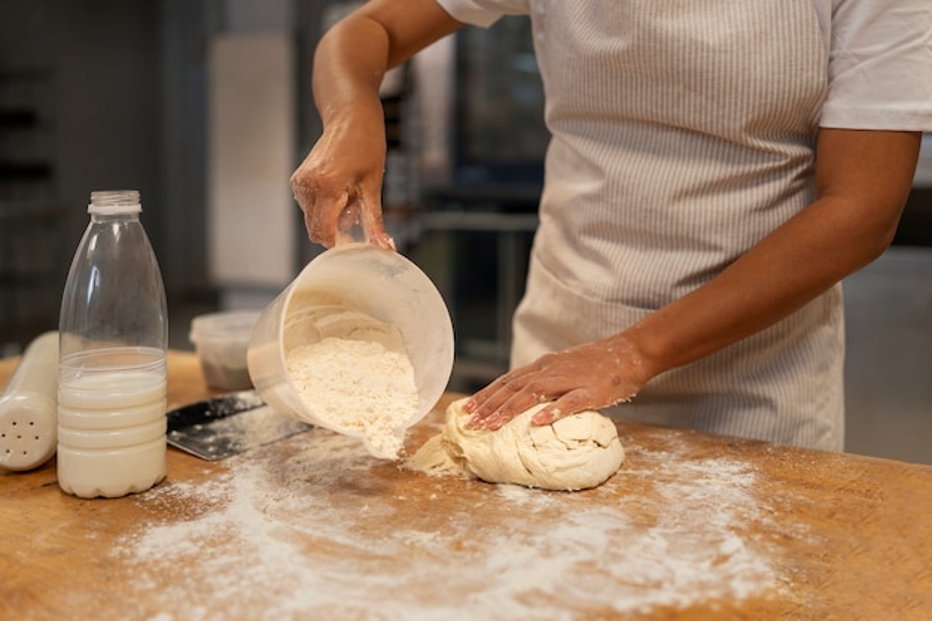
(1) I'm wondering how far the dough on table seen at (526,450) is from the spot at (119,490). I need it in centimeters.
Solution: 39.0 cm
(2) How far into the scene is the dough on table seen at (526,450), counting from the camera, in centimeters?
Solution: 137.0 cm
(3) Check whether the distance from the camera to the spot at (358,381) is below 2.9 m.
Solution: yes
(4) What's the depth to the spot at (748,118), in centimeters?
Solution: 149.7 cm
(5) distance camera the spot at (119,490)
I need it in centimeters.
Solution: 133.1 cm
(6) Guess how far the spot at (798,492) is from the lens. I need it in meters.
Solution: 1.347 m
